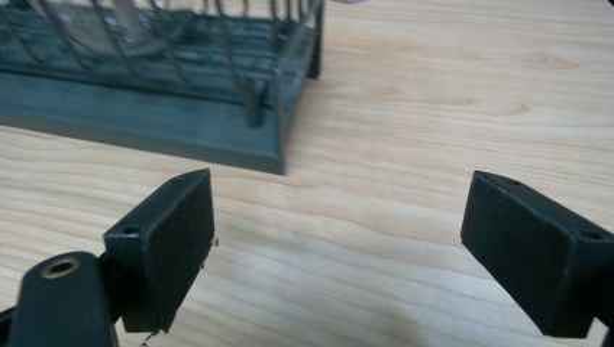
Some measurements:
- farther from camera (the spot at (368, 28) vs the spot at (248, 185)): spot at (368, 28)
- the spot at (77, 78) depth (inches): 7
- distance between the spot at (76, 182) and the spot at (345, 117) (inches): 6
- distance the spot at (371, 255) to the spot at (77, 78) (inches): 8
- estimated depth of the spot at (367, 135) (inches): 7
